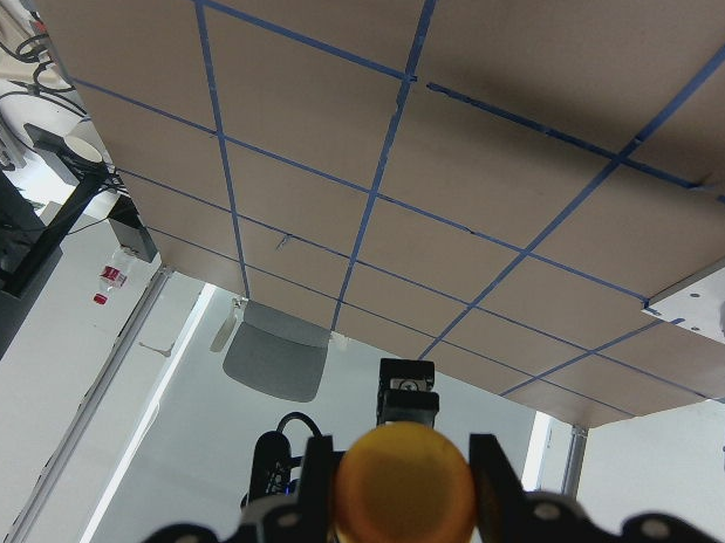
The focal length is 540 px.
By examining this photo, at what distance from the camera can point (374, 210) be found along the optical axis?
2.741 ft

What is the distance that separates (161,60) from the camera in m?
0.689

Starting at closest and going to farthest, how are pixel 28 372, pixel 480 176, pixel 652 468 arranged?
pixel 480 176 < pixel 652 468 < pixel 28 372

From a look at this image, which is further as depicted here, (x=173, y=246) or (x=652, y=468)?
(x=652, y=468)

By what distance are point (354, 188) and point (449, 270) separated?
0.783ft

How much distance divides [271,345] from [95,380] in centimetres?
97.6

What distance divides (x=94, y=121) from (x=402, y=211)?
53.1 centimetres

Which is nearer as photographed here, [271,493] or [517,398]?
[271,493]

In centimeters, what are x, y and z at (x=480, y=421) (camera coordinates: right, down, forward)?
(46.3, 58.9, 212.2)

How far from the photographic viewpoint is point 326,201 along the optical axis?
863 mm

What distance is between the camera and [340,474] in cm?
15.0

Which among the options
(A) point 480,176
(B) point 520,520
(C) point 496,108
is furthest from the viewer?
(A) point 480,176

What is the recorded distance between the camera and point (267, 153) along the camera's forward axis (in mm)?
799

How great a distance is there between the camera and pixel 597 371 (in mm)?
1094

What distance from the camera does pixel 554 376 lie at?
1.200 m

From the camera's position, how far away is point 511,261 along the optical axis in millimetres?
834

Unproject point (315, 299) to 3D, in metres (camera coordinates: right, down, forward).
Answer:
(-0.111, 0.065, 1.286)

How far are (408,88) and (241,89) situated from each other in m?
0.227

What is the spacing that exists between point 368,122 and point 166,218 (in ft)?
2.155

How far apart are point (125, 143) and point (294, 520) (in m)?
0.935

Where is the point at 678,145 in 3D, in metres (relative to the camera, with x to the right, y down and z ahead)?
(0.312, -0.124, 0.531)

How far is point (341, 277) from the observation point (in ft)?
3.681

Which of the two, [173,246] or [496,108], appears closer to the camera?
[496,108]
